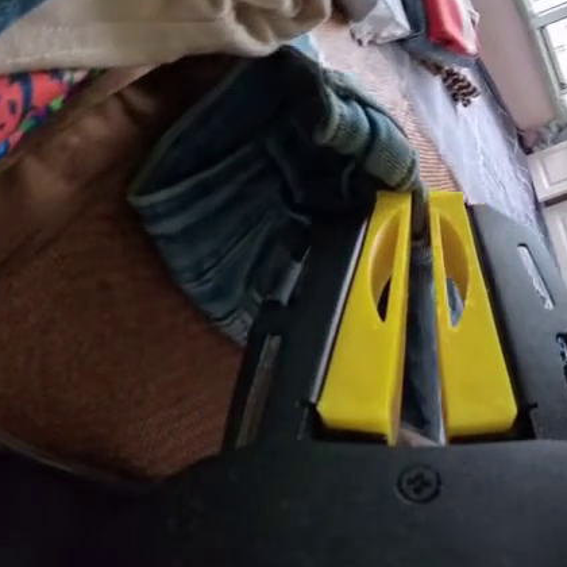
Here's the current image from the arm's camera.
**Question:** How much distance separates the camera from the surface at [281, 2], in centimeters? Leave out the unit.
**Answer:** 23.3

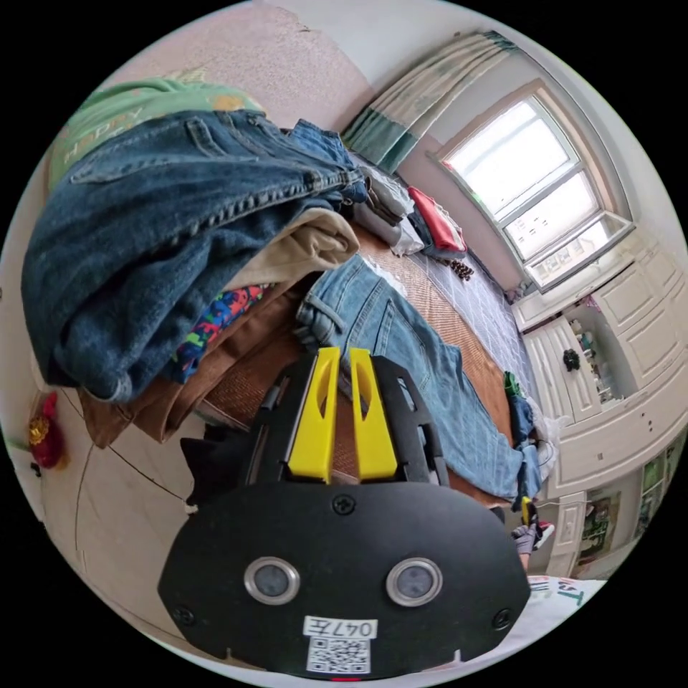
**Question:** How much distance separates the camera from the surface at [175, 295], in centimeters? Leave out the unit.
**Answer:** 13.3

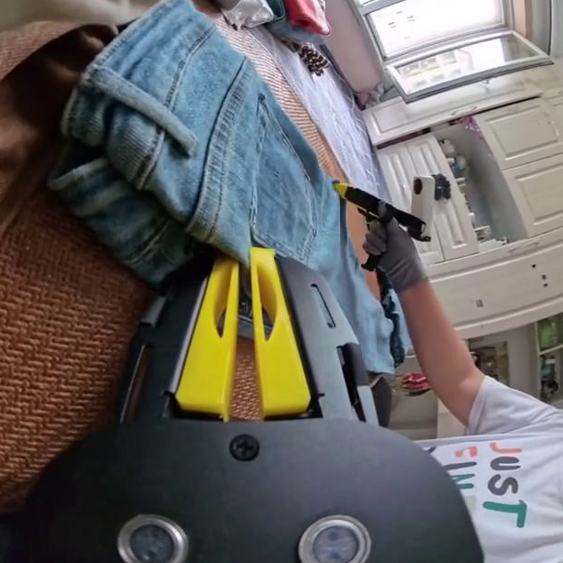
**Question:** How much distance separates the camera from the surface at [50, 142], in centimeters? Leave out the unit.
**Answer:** 12.8

